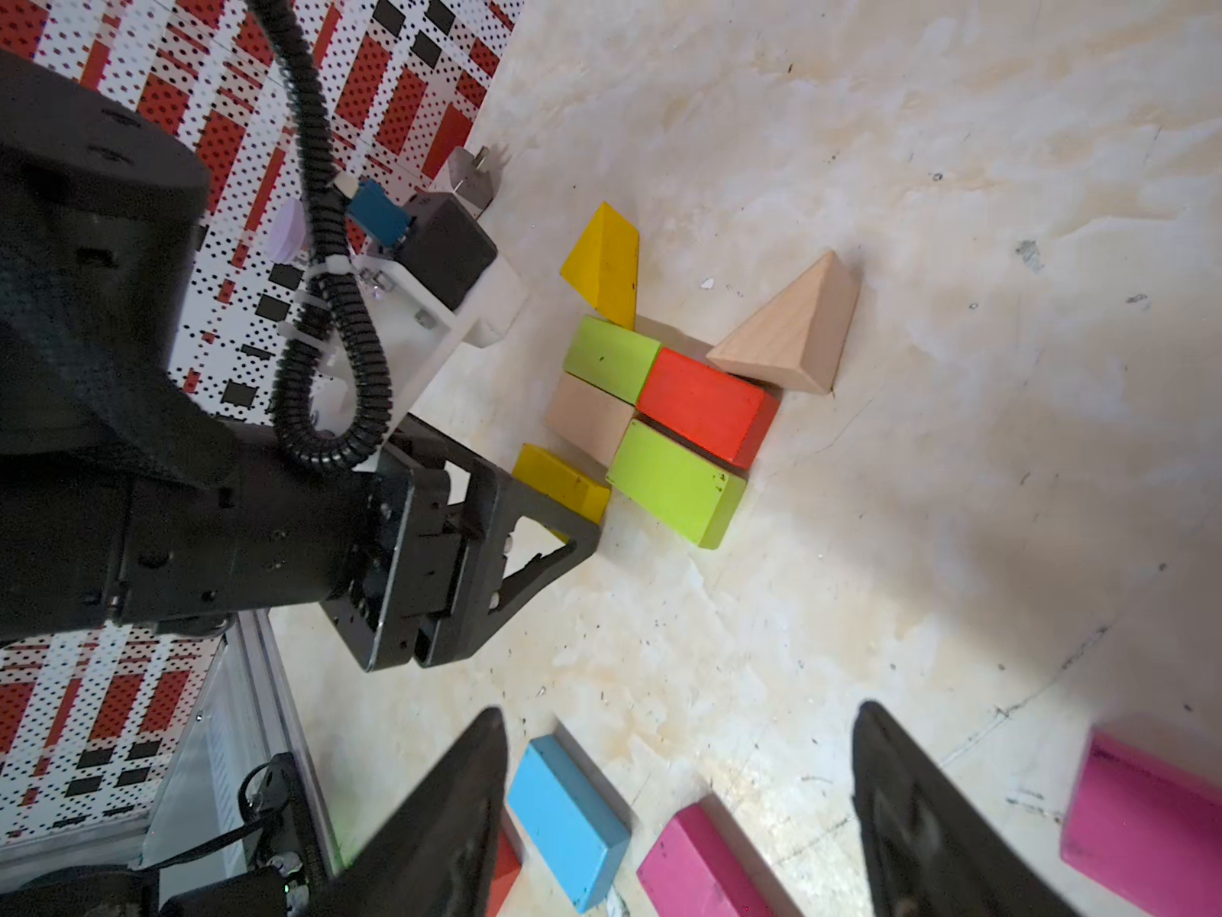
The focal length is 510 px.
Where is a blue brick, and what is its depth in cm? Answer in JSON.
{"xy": [579, 835], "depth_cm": 20.5}
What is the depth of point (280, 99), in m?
0.411
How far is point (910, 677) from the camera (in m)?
0.161
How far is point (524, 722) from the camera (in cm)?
25.5
